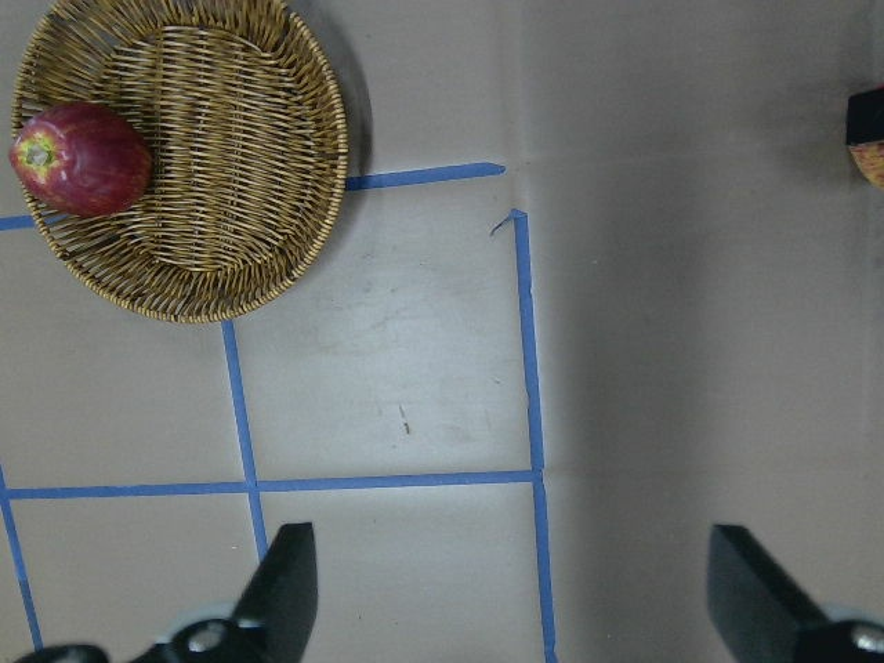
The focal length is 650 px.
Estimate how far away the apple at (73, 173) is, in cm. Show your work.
True size: about 7.8 cm
Opposite edges: (52, 208), (113, 112)
Size in pixels = sqrt((113 - 52)^2 + (208 - 112)^2) = 114 px
Depth = focal length * true size / size in pixels = 650 * 7.8 / 114 = 44.5 cm
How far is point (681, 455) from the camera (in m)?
0.490
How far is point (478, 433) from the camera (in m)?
0.507
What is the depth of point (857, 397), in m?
0.465
